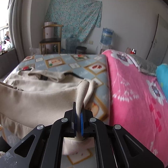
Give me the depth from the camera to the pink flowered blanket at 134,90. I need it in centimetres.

It's roughly 36.4 cm from the lens.

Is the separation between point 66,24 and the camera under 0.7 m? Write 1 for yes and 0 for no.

0

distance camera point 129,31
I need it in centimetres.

Around 140.7 cm.

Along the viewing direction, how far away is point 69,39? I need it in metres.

Depth: 1.589 m.

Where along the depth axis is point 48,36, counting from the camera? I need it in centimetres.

Its depth is about 145.0 cm.

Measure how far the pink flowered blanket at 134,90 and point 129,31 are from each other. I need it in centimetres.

It's about 190.7 cm.

